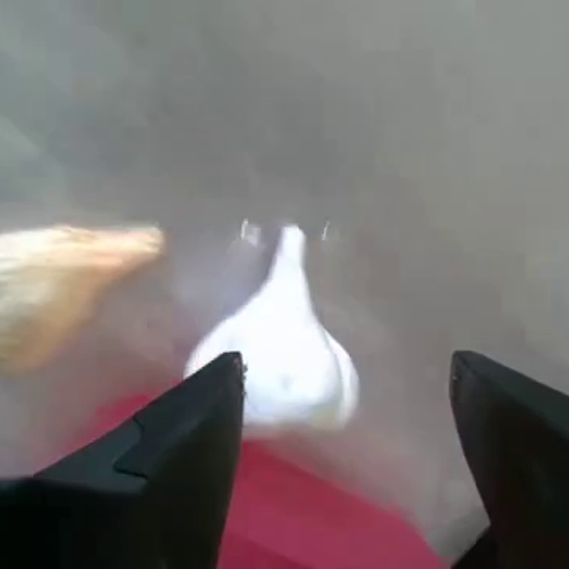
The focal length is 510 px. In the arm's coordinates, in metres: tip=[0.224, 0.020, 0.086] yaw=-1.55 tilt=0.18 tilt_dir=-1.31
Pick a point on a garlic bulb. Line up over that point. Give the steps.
Garlic bulb: at (280, 356)
Where the gripper would land: (293, 258)
Error right in the picture ≈ -0.010 m
Error up in the picture ≈ -0.020 m
Picture right, in the arm's axes = (cos(yaw), sin(yaw)) = (cos(-1.55), sin(-1.55)) = (0.021, -1.000)
Picture up, in the arm's axes = (-sin(yaw), cos(yaw)) = (1.000, 0.021)
Move = error right · picture right + error up · picture up = -0.010 · (0.021, -1.000) + (-0.020) · (1.000, 0.021) = (-0.020, 0.010) m
Goal = tip + move = (0.224, 0.020) + (-0.020, 0.010) = (0.204, 0.030) m
Distance to move = √((-0.020)² + 0.010²) = 0.022 m
Lined up already (within 0.02 m)? 0.022 ≥ 0.02, so no
